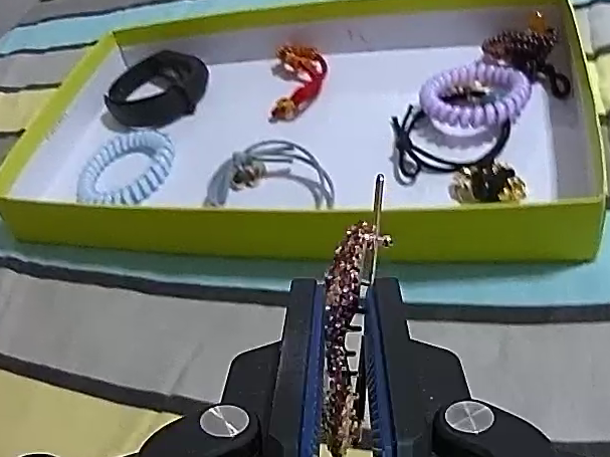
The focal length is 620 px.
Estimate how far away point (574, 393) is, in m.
0.179
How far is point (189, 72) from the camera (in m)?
0.348
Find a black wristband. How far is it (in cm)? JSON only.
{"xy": [182, 73], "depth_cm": 35.3}
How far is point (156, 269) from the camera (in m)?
0.259
